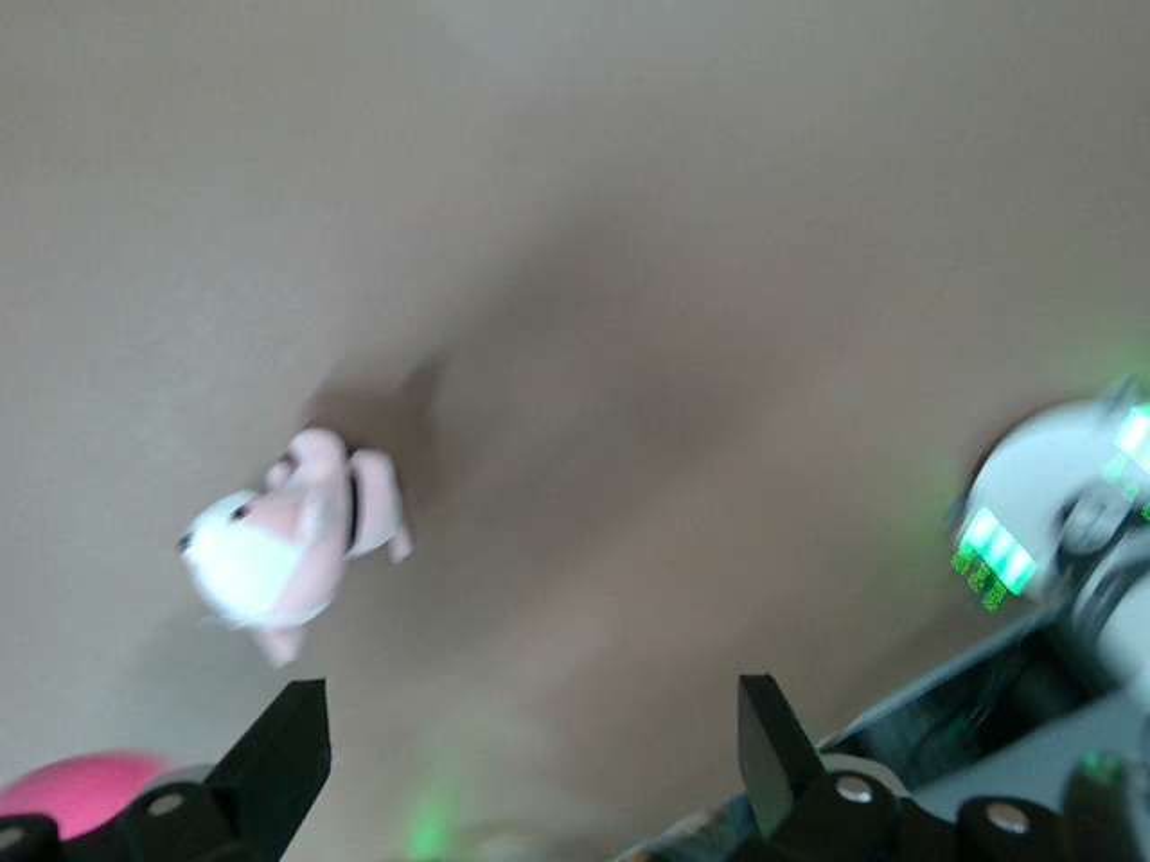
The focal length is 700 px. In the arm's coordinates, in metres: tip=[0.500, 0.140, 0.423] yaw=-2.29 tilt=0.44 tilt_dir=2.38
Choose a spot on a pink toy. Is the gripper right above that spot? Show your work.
Pink toy: at (265, 555)
Where the gripper would land: (568, 219)
Error right in the picture ≈ -0.219 m
Error up in the picture ≈ -0.200 m
Picture right, in the arm's axes = (cos(yaw), sin(yaw)) = (cos(-2.29), sin(-2.29)) = (-0.659, -0.752)
Picture up, in the arm's axes = (-sin(yaw), cos(yaw)) = (0.752, -0.659)
Move = error right × picture right + error up × picture up = -0.219 × (-0.659, -0.752) + (-0.200) × (0.752, -0.659) = (-0.006, 0.296) m
Target = tip + move = (0.500, 0.140) + (-0.006, 0.296) = (0.494, 0.436) m
Length of the move = √((-0.006)² + 0.296²) = 0.296 m
Lined up (within 0.02 m)? 0.296 ≥ 0.02, so no
